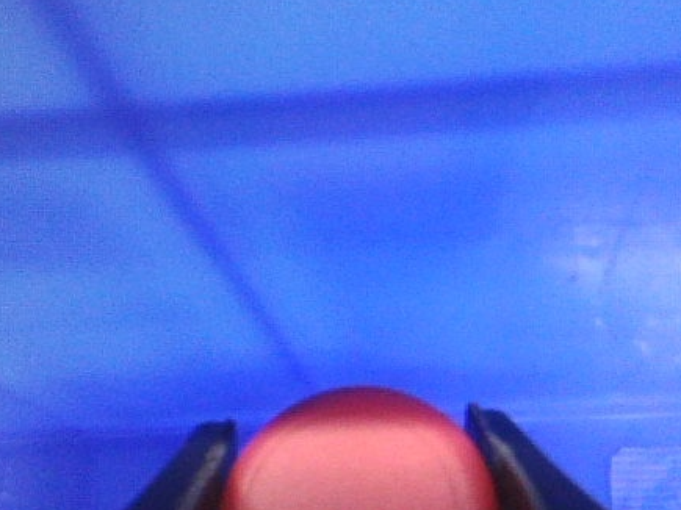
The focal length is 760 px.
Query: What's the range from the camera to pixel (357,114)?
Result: 0.069 m
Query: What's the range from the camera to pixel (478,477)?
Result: 0.092 m
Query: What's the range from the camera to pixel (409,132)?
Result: 0.071 m
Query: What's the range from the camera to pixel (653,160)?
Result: 0.075 m
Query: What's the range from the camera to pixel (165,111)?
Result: 0.072 m
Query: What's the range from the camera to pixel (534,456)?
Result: 0.097 m
